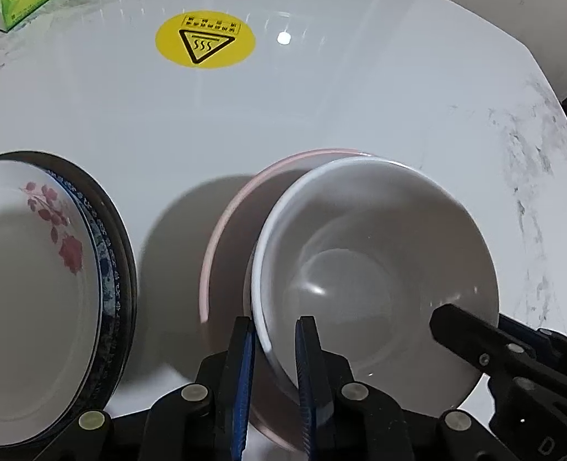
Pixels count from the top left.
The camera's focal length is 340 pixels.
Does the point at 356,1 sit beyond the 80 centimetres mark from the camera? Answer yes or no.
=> no
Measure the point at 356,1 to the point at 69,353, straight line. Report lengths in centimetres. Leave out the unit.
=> 50.9
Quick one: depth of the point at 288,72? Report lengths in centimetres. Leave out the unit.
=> 29.6
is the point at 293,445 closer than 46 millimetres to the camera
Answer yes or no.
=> no
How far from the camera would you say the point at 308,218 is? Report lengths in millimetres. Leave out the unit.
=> 151
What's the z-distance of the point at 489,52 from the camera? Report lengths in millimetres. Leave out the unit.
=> 467
